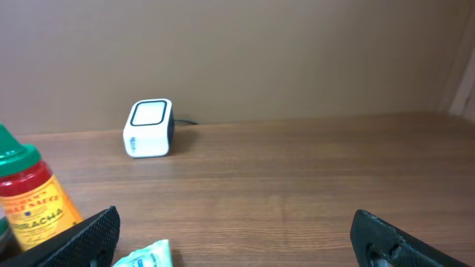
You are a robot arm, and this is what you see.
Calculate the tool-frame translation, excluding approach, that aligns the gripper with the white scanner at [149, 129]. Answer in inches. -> 7.0 inches left, 5.0 inches down
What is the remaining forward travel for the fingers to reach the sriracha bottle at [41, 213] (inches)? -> ~4.3 inches
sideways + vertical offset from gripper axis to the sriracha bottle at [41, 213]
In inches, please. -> 7.6 inches left, 4.0 inches down
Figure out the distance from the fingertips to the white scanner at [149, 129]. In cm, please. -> ~43.3 centimetres
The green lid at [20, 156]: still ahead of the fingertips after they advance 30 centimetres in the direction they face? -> nope
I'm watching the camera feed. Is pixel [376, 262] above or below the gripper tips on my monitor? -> below
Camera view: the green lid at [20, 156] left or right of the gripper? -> left
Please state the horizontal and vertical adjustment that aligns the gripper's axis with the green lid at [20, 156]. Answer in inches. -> 7.9 inches left, 1.6 inches down
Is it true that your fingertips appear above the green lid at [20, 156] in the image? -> nope
